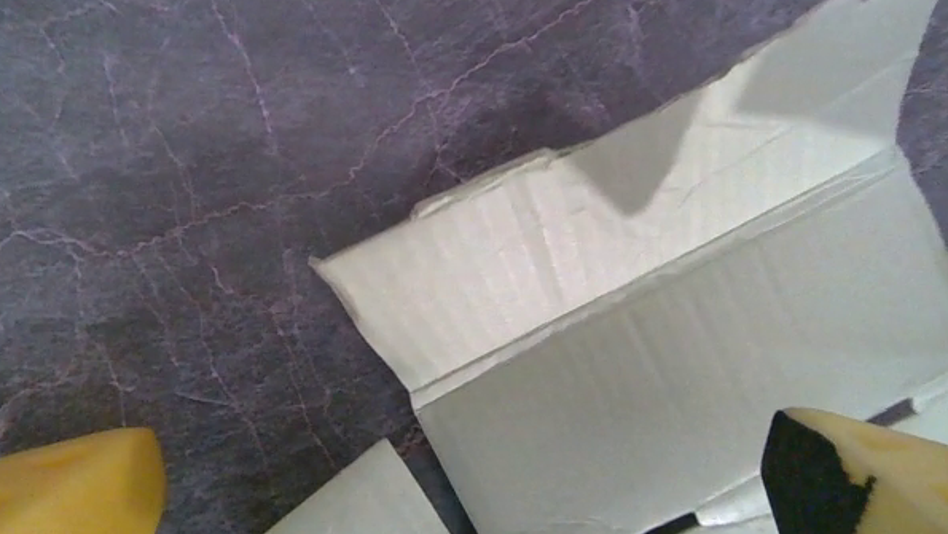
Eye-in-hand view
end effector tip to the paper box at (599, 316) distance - 0.03 metres.
